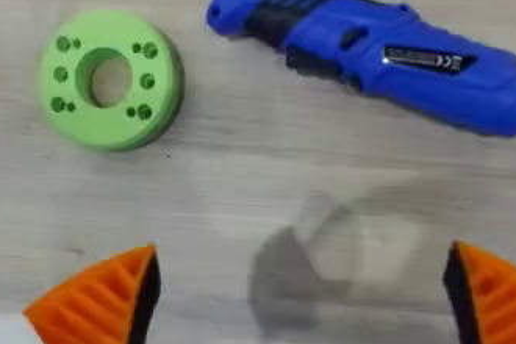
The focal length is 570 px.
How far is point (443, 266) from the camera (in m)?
0.357
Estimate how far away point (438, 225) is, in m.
0.358
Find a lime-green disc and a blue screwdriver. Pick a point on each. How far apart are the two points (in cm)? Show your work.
Lime-green disc: at (105, 35), depth ~ 35.9 cm
Blue screwdriver: at (355, 39), depth ~ 32.4 cm
Gap in the image plane ~ 15.4 cm
Depth gap = 35.9 - 32.4 = 3.5 cm
Distance = sqrt(gap in the image plane**2 + depth gap**2) = sqrt(15.4**2 + 3.5**2) = 15.8 cm
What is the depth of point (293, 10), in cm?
33.0
